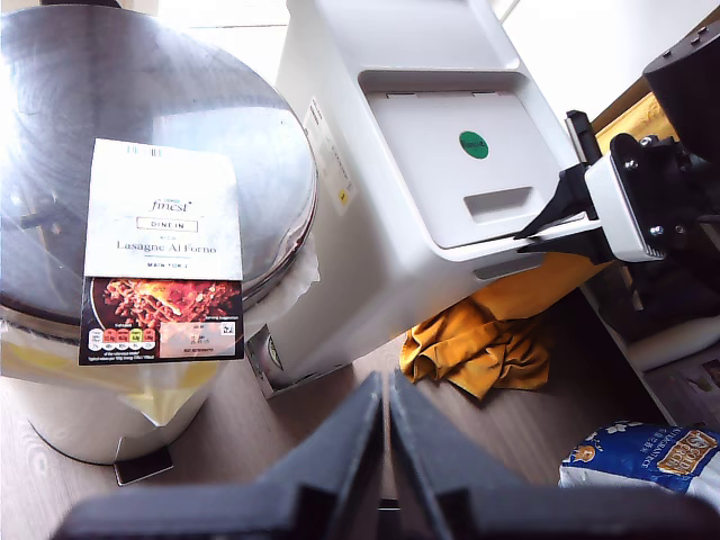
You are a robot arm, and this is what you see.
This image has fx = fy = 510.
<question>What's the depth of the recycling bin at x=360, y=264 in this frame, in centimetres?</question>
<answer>Approximately 53.0 centimetres.</answer>
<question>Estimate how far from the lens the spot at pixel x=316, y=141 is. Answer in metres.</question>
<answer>Maybe 0.567 metres.</answer>
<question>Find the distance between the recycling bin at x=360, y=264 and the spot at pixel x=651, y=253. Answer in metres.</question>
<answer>Just about 0.273 metres.</answer>
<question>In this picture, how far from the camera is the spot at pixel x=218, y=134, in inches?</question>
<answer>Its depth is about 16.3 inches.</answer>
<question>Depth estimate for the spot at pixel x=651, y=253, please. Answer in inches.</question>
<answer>Looks like 13.5 inches.</answer>
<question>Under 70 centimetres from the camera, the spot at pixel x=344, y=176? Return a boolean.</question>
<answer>true</answer>
